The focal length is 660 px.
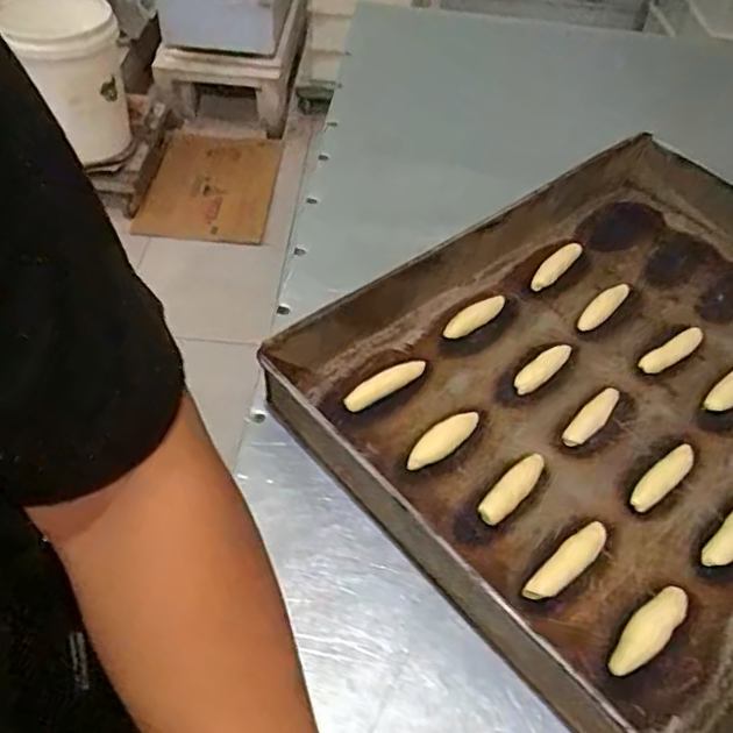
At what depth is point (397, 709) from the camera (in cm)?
37.0

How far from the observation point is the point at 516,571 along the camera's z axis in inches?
16.62

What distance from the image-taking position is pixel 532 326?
569 mm

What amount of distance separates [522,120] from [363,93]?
1.523 ft

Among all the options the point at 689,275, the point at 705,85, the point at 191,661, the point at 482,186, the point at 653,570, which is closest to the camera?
the point at 191,661

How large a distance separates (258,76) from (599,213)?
1748 millimetres

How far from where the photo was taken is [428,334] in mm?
550

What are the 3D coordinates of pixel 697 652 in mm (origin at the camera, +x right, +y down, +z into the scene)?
(201, 174, 399)

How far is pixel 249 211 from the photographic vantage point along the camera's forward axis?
2.019 meters

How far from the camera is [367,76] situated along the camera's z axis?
1.493m

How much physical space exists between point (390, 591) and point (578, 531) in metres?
0.136

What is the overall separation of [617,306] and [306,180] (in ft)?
5.039

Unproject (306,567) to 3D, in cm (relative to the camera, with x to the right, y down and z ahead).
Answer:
(-3.8, 12.9, 42.1)

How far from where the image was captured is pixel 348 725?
0.363m

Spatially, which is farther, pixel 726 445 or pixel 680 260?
pixel 680 260

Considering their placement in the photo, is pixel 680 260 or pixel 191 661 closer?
pixel 191 661

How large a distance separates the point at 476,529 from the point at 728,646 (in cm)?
16.6

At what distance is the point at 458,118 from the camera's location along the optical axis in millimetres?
1307

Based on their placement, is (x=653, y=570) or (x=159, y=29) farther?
(x=159, y=29)

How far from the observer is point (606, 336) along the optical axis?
558mm

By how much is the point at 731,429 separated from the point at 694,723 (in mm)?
223

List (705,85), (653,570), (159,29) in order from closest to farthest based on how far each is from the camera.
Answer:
(653,570) < (705,85) < (159,29)

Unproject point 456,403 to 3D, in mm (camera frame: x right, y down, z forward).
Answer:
(70, 28, 510)
